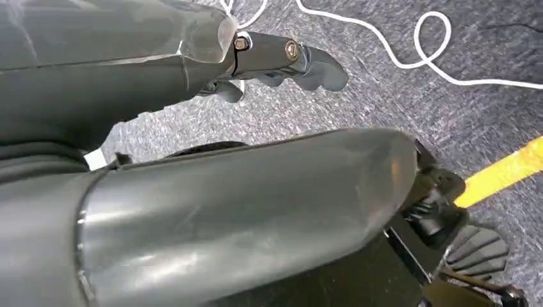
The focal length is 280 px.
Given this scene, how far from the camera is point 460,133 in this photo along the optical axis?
0.489m

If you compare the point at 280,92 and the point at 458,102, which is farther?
the point at 280,92

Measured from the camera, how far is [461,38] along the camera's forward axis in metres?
0.483

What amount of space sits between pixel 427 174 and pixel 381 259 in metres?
0.071

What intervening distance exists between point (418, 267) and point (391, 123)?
44.7 centimetres

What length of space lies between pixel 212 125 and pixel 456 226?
2.249 feet

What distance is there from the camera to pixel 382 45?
0.552 meters

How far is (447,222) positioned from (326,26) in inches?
21.18

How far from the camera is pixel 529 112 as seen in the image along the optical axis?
0.440 m

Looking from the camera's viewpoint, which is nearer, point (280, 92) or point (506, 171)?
point (506, 171)

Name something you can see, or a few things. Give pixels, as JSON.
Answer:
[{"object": "white cable", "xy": [388, 48]}]

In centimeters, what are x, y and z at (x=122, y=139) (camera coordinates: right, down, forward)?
(-56.9, -5.7, 101.1)

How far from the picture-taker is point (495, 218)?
47.0 centimetres

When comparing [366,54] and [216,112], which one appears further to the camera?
[216,112]

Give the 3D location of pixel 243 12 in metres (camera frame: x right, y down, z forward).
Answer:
(-0.086, -0.379, 0.725)

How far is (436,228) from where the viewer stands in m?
0.192

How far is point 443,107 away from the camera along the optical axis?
0.501 metres

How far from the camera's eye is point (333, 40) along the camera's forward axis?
23.75 inches
